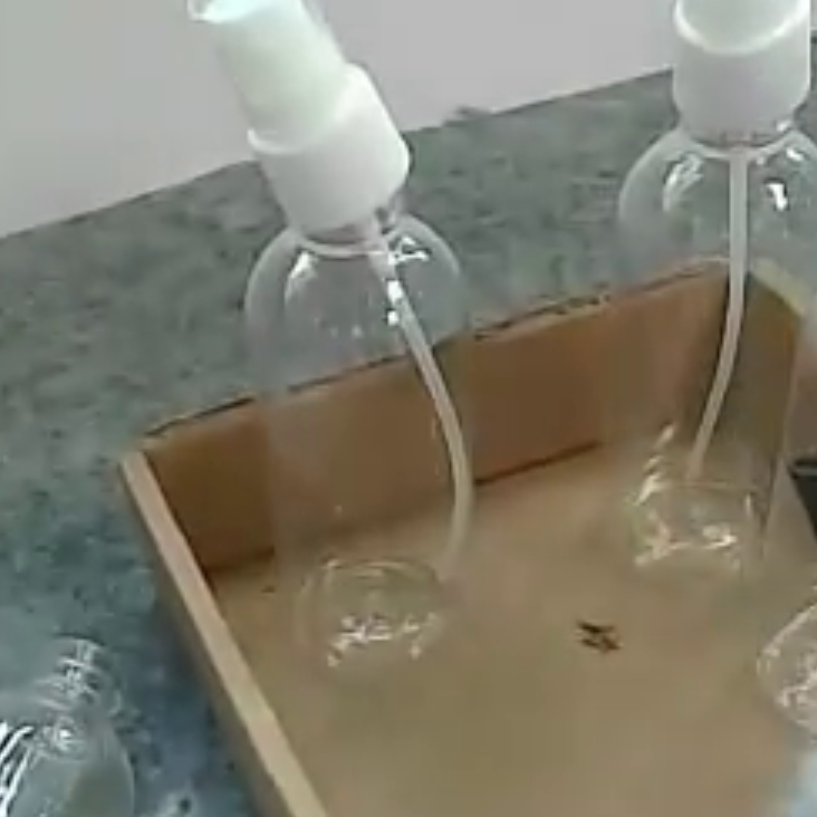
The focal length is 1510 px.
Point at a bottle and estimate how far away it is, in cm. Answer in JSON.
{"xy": [353, 292], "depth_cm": 26.3}
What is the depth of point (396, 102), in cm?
47.7
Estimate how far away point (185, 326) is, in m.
0.424
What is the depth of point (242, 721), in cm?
26.6
